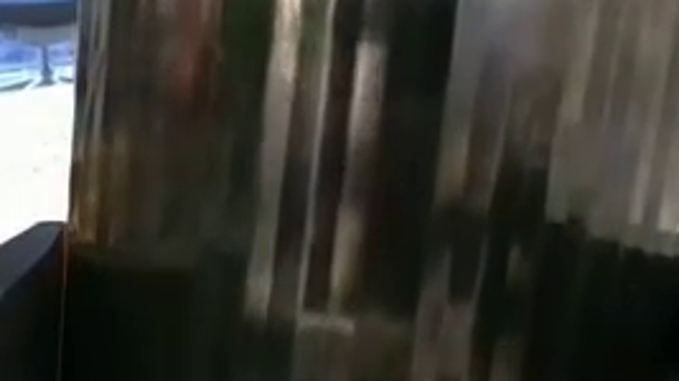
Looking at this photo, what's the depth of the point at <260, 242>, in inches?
2.8

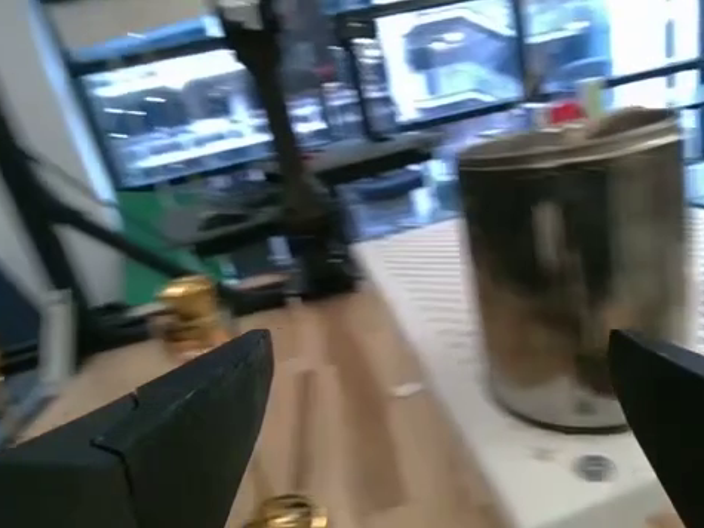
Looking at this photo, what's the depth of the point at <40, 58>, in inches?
129.9

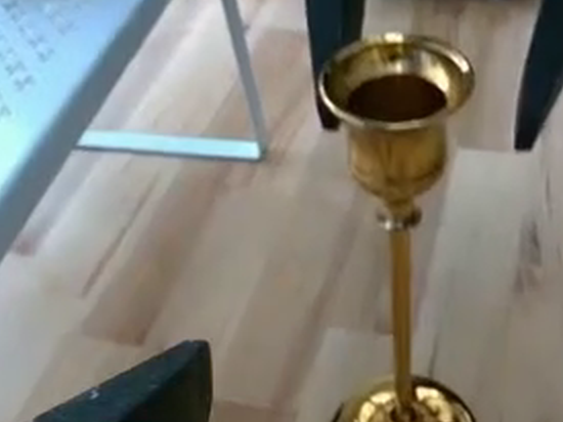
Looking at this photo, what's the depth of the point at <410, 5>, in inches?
20.9

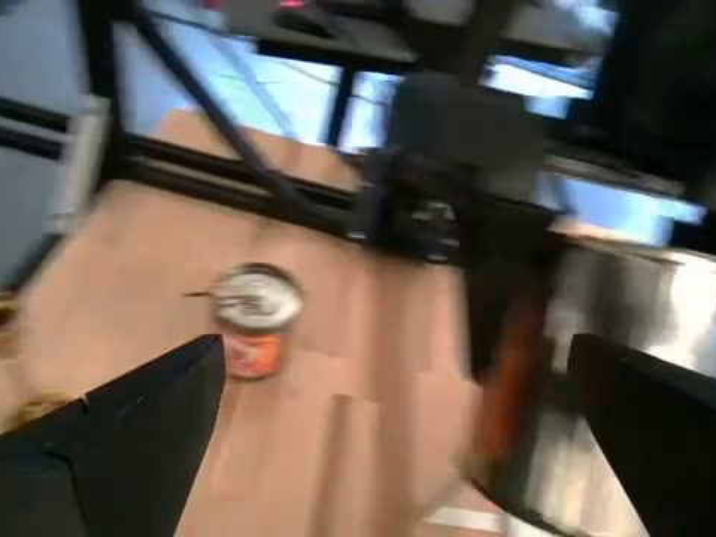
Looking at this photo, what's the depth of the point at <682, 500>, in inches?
3.0

